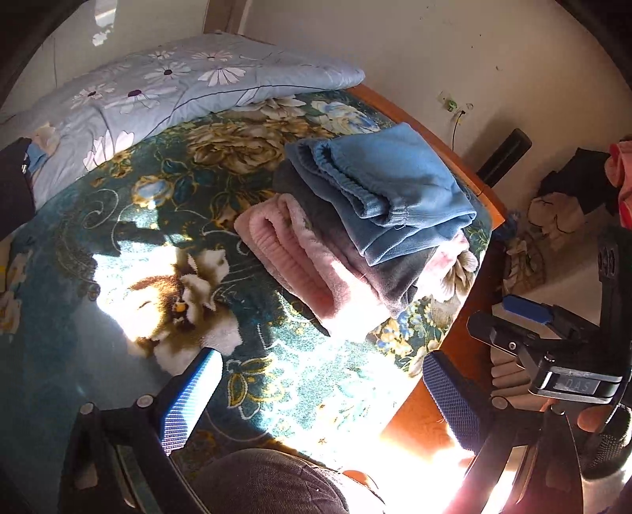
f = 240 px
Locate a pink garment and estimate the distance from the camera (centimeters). 312,269, 24.5 centimeters
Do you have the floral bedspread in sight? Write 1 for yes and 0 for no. 1
